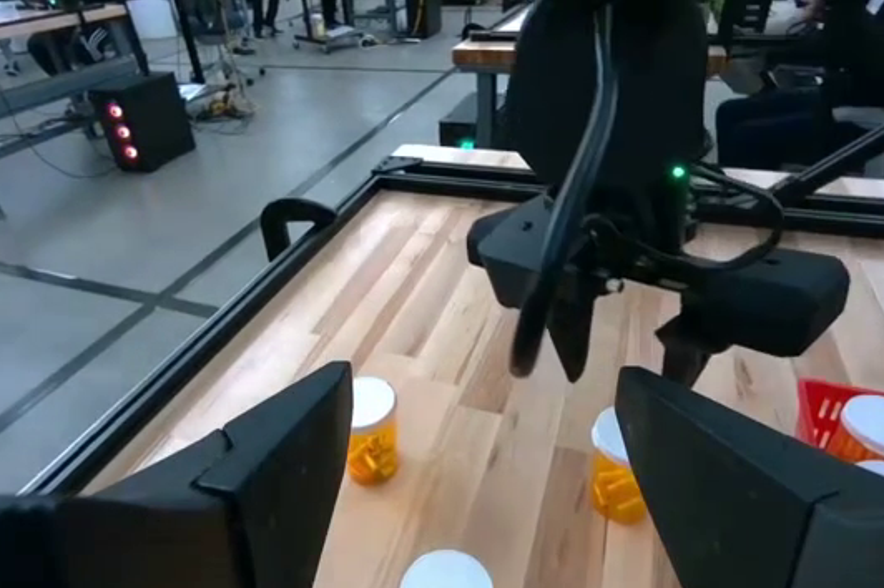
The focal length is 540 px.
In normalised coordinates running from -1 at the right edge to +1 at the left edge, is the basket at <823, 396>'s horizontal coordinate positive or negative? Answer: negative
In a horizontally flipped, selfie-style version of this photo, is the unlabeled orange pill bottle at <618, 504> on the left or right? Answer: left
With x increasing rightward, is the step dx from the unlabeled orange pill bottle at <618, 504> to the image centre positive? Answer: no
The basket at <823, 396> lands on which side, right or left, if the image is flipped top-to-bottom? Answer: right
